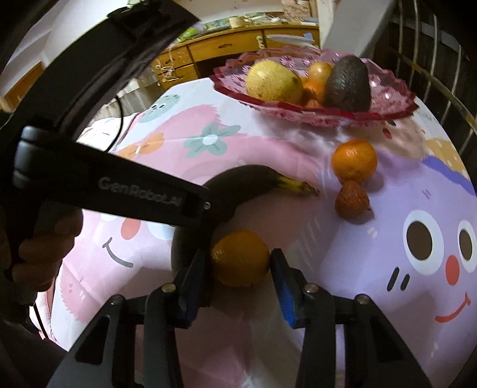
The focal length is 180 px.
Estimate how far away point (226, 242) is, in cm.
11.2
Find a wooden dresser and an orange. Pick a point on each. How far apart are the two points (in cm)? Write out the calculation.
Wooden dresser: pixel (187, 57), depth ≈ 87.5 cm
Orange: pixel (241, 256), depth ≈ 10.3 cm
Gap in the image plane ≈ 106.6 cm
Depth gap = 87.5 − 10.3 = 77.2 cm
Total distance = √(gap in the image plane² + depth gap²) = √(106.6² + 77.2²) = 131.6 cm
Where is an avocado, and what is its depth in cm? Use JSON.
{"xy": [346, 88], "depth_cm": 13.0}
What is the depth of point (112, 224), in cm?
19.3
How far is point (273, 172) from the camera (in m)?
0.155
